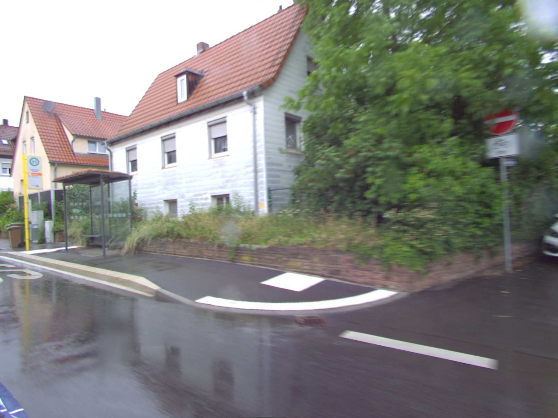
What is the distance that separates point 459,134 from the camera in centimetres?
641

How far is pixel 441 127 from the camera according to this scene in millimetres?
6725

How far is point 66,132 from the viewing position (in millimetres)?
23937

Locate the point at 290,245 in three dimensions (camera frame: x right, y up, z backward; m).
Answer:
(0.25, -0.78, -7.65)

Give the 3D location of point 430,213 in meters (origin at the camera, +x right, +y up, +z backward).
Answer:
(2.64, -0.08, -6.19)

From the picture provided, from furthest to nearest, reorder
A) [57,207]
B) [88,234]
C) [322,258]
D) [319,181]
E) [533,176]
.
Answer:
[57,207], [88,234], [533,176], [319,181], [322,258]

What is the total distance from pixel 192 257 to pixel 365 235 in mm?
4809

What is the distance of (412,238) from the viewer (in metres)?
6.12

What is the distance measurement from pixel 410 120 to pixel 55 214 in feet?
56.8

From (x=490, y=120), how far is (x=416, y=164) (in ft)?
8.09

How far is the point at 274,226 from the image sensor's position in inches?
331

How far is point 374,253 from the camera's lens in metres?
6.31

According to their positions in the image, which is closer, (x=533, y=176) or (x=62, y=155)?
(x=533, y=176)

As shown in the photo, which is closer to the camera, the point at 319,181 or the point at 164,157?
the point at 319,181

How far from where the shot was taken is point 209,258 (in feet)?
29.6

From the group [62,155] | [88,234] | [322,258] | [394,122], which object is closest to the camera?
[394,122]

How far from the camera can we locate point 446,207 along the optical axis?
20.5 feet

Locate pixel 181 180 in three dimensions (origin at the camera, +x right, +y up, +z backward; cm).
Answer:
(-374, 107, -1313)

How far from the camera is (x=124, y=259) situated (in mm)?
10726

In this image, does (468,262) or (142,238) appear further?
(142,238)

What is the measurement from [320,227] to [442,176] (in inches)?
111

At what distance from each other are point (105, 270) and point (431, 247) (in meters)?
11.2

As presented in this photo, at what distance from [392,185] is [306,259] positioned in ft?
7.36
